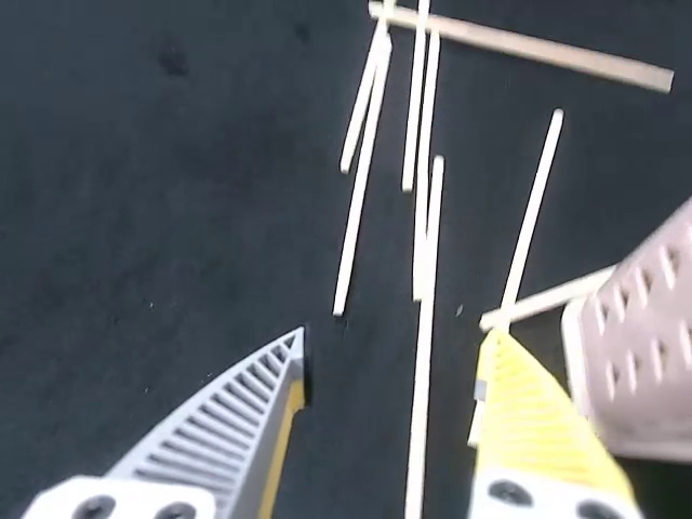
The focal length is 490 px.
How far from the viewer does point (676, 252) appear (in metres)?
0.152

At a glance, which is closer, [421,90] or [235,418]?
[235,418]

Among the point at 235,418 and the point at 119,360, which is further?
the point at 119,360

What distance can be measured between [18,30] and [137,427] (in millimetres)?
245

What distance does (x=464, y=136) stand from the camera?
0.257m

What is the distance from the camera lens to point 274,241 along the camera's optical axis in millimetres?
233

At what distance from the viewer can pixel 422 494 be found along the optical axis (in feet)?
0.630

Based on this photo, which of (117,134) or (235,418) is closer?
(235,418)

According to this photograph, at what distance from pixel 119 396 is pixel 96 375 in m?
0.014

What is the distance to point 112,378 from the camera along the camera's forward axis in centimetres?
21.1

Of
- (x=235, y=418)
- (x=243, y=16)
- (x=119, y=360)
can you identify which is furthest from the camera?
(x=243, y=16)

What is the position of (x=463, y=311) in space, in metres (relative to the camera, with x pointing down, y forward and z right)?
(0.026, 0.218, 0.057)

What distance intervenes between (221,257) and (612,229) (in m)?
0.186

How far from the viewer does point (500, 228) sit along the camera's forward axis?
0.235 m

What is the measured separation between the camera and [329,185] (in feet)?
0.806

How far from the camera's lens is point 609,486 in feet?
0.255

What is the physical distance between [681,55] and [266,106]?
237mm

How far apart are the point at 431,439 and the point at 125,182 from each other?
0.188 metres

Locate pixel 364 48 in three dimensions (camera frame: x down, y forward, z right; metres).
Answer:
(-0.117, 0.282, 0.018)

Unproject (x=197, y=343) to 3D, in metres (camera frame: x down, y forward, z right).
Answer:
(0.039, 0.215, -0.060)

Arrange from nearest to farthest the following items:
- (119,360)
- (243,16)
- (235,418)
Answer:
1. (235,418)
2. (119,360)
3. (243,16)

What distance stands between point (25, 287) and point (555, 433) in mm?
229

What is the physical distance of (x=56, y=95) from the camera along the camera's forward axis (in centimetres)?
27.0
